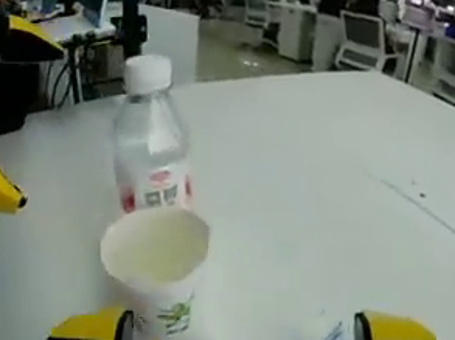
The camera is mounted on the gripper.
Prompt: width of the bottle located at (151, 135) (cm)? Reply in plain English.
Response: I'd estimate 4.9 centimetres.

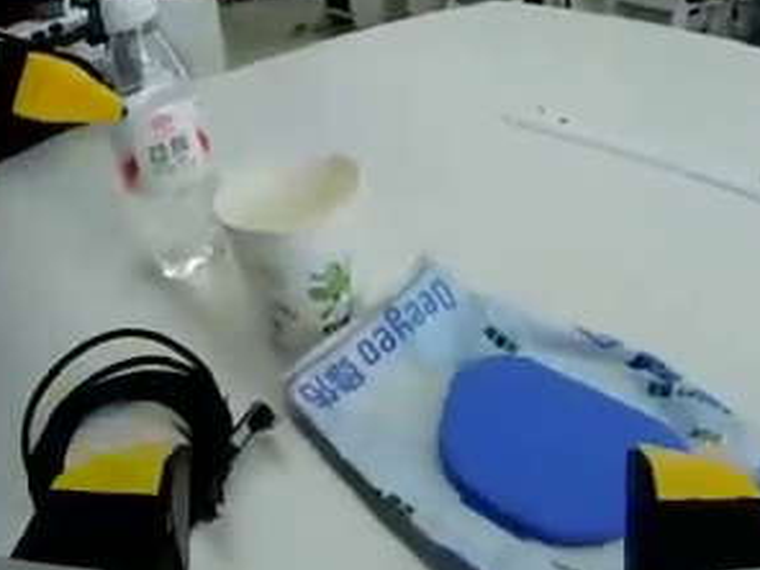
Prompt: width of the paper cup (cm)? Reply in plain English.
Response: I'd estimate 5.0 centimetres.

